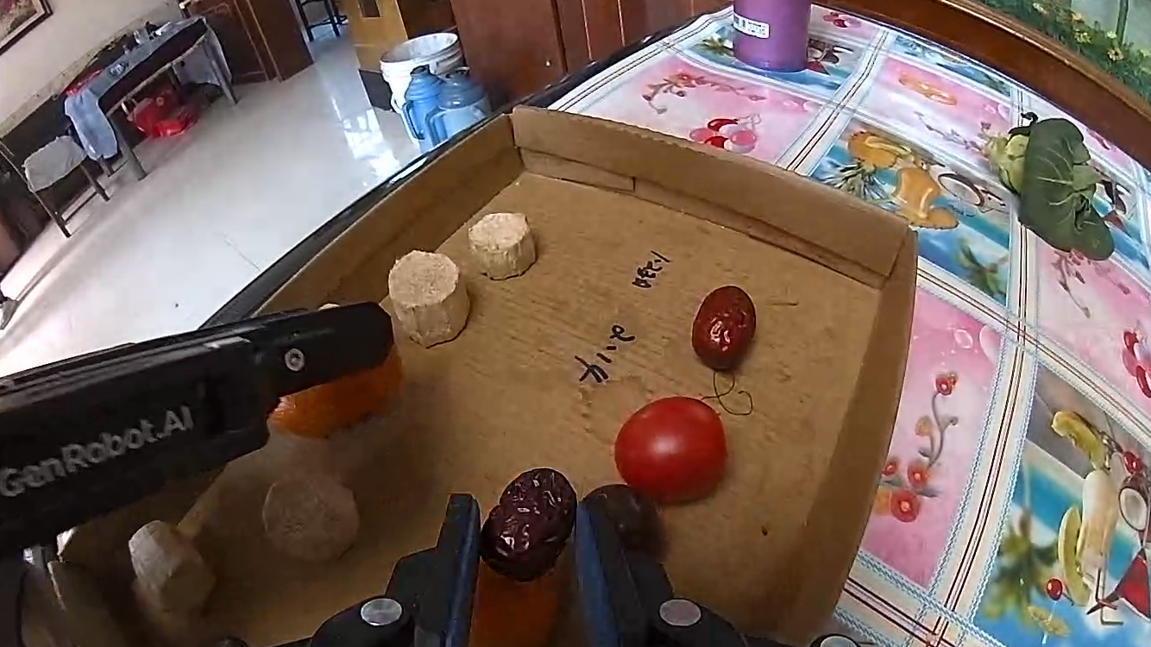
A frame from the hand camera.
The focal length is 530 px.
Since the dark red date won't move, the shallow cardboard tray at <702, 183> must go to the left in the image to meet it.
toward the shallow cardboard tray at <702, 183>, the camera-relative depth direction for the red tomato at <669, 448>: farther
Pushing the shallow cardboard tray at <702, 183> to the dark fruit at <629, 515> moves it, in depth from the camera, closer
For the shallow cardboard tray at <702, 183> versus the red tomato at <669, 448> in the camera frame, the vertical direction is up.
